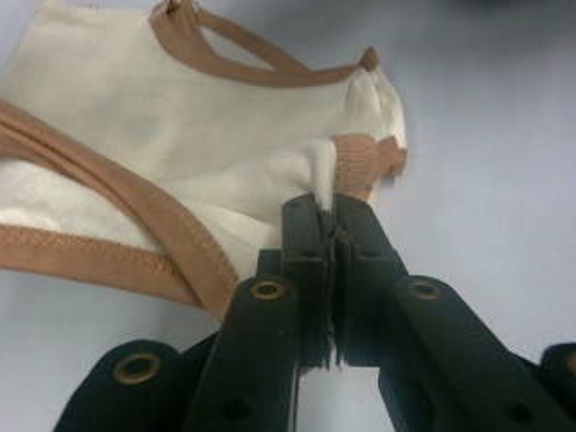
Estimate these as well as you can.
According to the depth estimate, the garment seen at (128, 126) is 21 centimeters from the camera.
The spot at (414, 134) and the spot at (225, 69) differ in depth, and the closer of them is the spot at (414, 134).
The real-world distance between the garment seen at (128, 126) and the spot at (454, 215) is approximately 17 centimeters.
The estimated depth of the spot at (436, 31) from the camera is 21 centimeters.
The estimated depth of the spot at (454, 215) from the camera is 17 centimeters.
